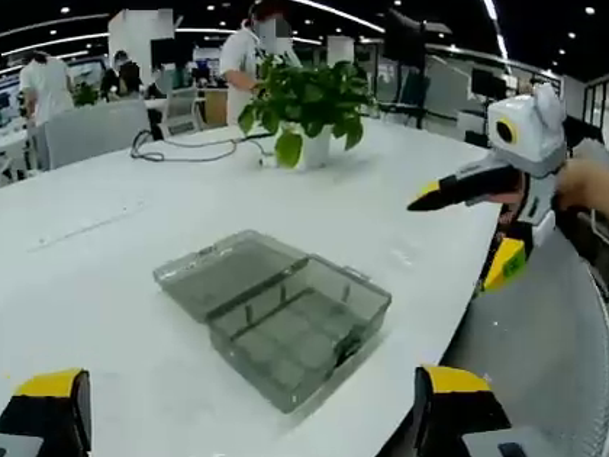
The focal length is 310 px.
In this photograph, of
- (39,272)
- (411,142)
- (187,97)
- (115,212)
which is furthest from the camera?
(187,97)

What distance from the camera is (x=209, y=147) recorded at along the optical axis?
100.2 cm

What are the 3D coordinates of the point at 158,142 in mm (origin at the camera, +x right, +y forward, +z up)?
(-558, 1064, 343)

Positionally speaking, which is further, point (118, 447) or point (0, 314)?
point (0, 314)

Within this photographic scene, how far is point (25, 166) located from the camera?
1.68 meters

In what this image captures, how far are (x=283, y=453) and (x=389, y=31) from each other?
2334 millimetres

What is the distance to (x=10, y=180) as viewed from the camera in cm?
133.6

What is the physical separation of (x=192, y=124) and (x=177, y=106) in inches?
11.55

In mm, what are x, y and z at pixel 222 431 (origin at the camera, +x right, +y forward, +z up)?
(-60, 203, -167)

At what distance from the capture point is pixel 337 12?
15.707 ft

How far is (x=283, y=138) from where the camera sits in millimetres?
723

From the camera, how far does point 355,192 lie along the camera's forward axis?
2.253 feet

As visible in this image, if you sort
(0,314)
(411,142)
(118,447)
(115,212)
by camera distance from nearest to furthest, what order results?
(118,447), (0,314), (115,212), (411,142)

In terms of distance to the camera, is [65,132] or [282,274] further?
[65,132]

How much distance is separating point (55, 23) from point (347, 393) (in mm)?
6700

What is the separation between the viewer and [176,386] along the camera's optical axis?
0.23m

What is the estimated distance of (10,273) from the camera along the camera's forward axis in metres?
0.32

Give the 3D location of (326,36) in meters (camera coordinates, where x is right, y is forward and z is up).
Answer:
(0.606, 5.242, 3.790)

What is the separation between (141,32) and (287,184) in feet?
17.96

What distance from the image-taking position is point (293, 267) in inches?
13.88

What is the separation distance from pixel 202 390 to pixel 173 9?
251.17 inches

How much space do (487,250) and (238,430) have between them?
514 millimetres

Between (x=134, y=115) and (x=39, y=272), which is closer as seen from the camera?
(x=39, y=272)
